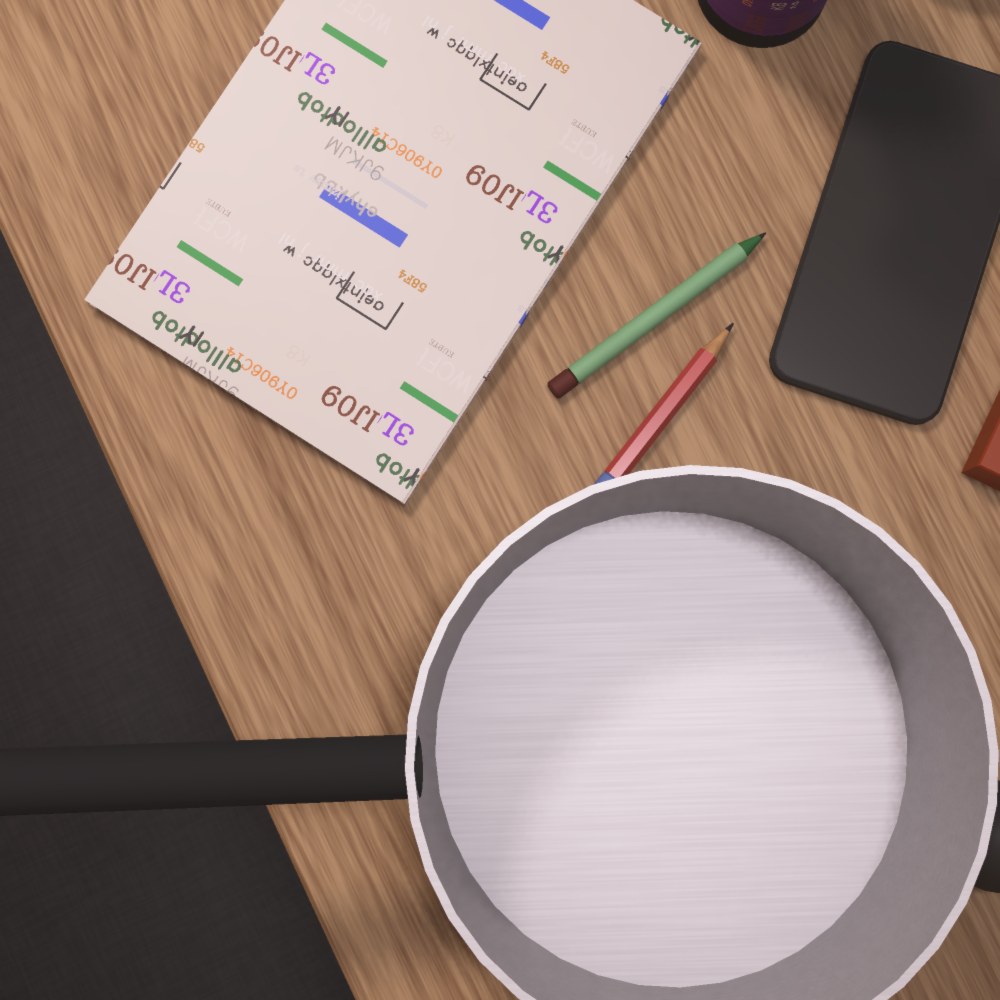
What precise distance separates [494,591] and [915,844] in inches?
7.45

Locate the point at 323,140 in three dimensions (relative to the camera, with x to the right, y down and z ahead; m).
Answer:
(-0.072, -0.147, 0.734)

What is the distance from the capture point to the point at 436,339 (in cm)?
72.6

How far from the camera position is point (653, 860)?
71.2cm

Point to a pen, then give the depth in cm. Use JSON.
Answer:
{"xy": [652, 316], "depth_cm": 72.9}

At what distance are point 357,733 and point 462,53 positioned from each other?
280mm

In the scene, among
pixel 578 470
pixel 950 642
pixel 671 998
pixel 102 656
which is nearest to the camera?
pixel 950 642

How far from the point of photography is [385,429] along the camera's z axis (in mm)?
723

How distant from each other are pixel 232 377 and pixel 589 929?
26.2 cm

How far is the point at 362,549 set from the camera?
728mm

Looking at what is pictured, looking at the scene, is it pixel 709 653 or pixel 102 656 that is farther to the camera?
pixel 102 656

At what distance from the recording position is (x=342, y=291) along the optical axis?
728mm

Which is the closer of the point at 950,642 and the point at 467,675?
the point at 950,642

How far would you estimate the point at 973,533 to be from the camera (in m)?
0.729

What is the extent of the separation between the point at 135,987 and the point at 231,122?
2.961 ft

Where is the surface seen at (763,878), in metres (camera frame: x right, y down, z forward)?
(0.104, 0.150, 0.712)

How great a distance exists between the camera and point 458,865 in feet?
2.239

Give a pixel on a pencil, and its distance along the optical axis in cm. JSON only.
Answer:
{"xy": [665, 409], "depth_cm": 72.5}

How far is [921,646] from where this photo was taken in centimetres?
66.2
